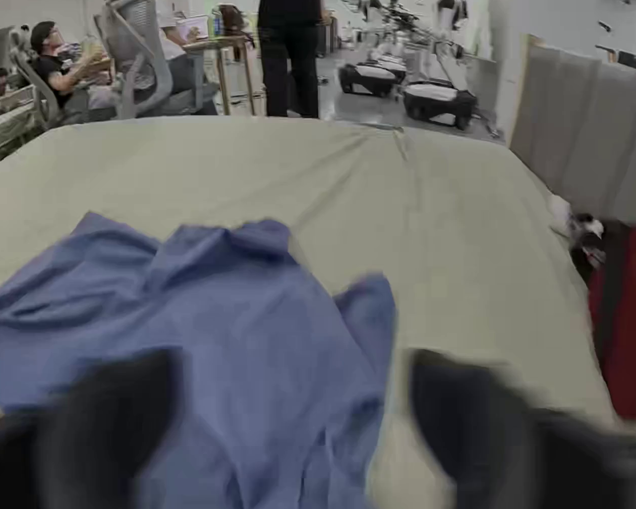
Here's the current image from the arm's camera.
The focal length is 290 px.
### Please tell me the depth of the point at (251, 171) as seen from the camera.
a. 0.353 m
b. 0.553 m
b

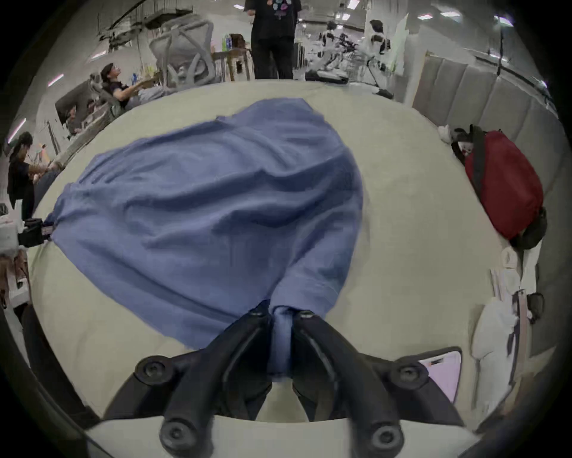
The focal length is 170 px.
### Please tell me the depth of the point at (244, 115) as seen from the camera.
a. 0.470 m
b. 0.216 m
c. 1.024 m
b

